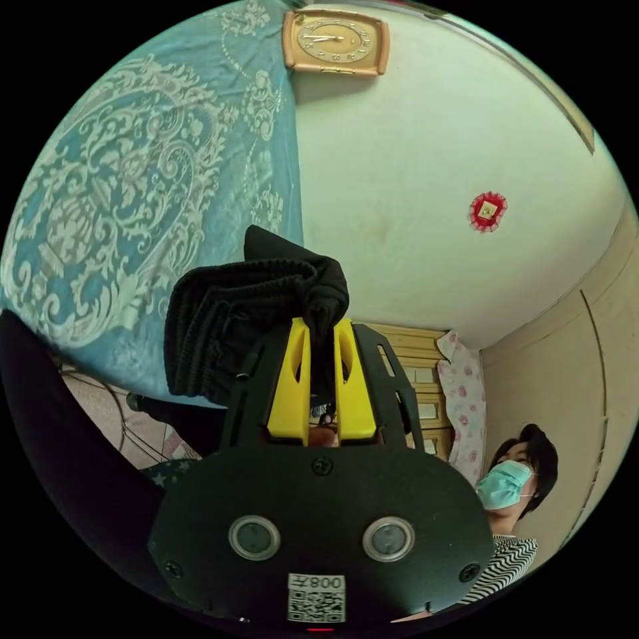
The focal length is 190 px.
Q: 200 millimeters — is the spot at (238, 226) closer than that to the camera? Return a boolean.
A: False
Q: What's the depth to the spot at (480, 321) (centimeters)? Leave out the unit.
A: 166.7
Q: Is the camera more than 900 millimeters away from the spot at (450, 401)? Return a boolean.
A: True
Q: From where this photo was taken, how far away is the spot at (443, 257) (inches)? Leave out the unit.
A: 43.2
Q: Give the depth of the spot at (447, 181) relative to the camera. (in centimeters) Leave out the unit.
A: 65.3
